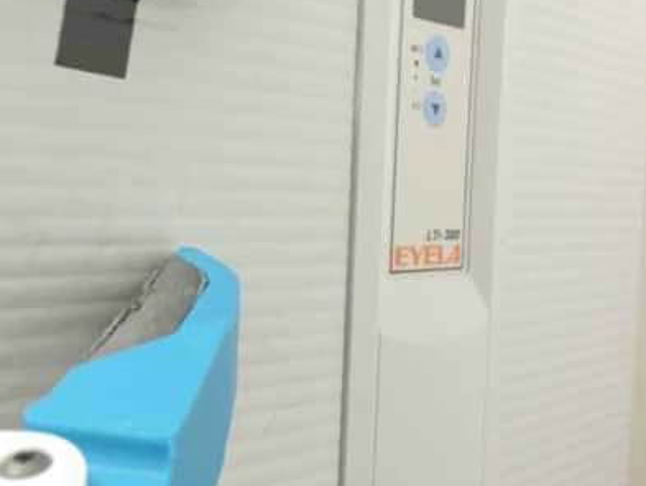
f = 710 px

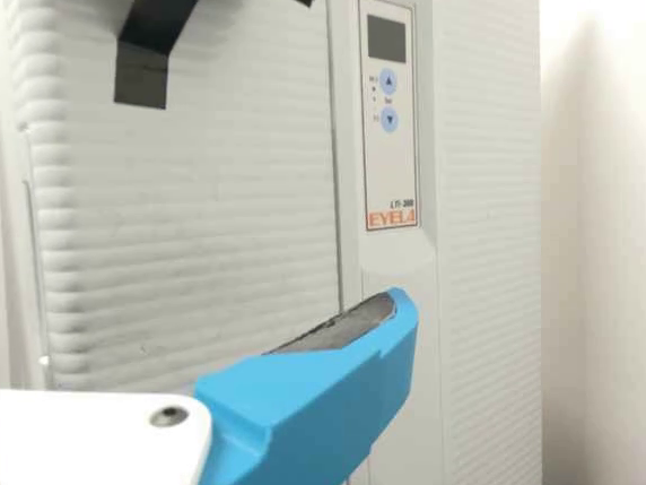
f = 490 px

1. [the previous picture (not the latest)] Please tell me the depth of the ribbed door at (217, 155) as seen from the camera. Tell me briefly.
Estimated at 121mm.
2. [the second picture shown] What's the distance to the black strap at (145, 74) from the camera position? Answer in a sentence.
I'd estimate 116mm.
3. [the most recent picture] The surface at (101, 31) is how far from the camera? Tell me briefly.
Looks like 112mm.
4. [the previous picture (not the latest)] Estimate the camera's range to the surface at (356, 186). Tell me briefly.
Approximately 140mm.
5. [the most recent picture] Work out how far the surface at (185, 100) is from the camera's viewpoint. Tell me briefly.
Roughly 121mm.
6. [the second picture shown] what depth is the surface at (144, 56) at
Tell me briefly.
116mm from the camera.
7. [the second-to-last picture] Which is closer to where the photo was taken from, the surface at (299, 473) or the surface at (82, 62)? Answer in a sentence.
The surface at (82, 62) is closer to the camera.
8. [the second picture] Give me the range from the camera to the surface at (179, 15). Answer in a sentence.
The depth is 109mm.
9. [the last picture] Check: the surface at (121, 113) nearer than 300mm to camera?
Yes
